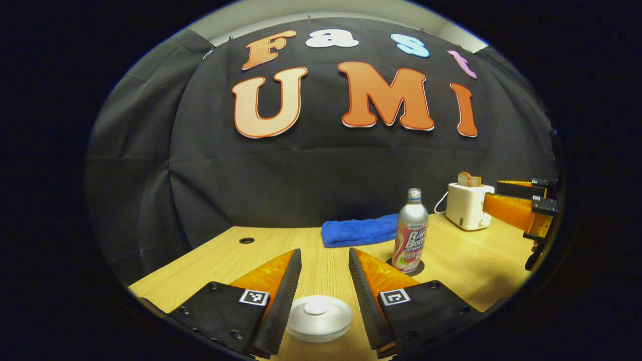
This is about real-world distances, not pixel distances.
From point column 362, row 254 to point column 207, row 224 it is 29.2 inches.
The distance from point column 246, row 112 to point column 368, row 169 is 21.1 inches.
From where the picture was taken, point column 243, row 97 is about 20.2 inches away.
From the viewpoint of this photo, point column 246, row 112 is 20.8 inches away.
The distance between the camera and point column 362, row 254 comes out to 4.9 inches.
